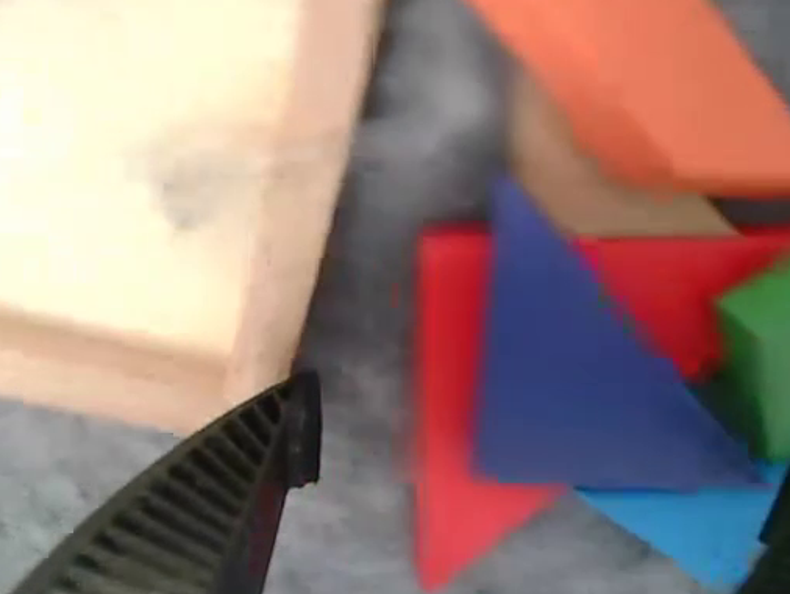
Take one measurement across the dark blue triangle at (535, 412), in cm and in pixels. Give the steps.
True span: about 3.1 cm
Endpoints: (477, 462), (631, 331)
Span in pixels = sqrt((631 - 477)^2 + (462 - 331)^2) = 202 px
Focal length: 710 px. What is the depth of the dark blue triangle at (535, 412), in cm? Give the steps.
Distance from the camera = focal length * true span / span in pixels = 710 * 3.1 / 202 = 10.9 cm
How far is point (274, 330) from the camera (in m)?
0.112
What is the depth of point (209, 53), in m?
0.103
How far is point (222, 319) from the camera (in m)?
0.118
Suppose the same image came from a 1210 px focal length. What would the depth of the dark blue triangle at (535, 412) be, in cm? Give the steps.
Distance from the camera = focal length * true span / span in pixels = 1210 * 3.1 / 202 = 18.6 cm
